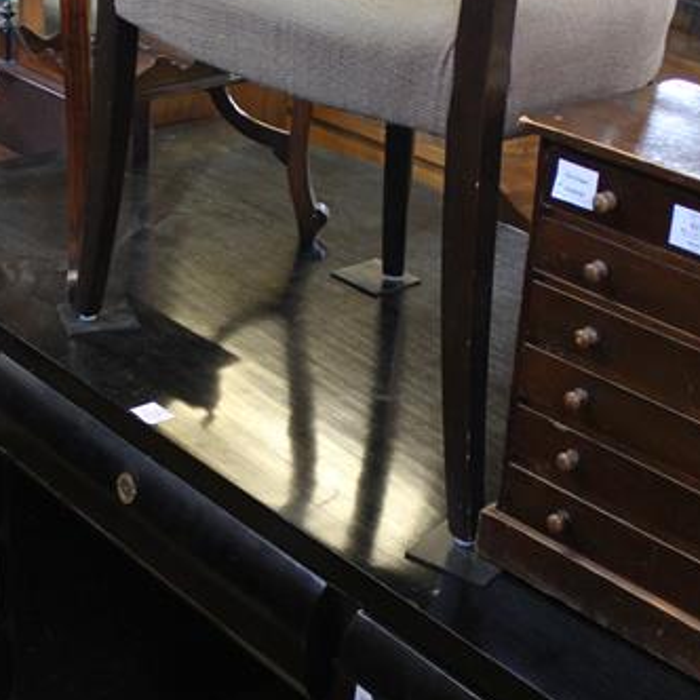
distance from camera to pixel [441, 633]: 1.9 meters.
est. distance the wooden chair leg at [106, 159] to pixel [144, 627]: 0.6 meters.
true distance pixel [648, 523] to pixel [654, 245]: 0.2 meters.
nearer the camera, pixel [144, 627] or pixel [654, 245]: Pixel [654, 245].
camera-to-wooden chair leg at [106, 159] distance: 2.3 meters.
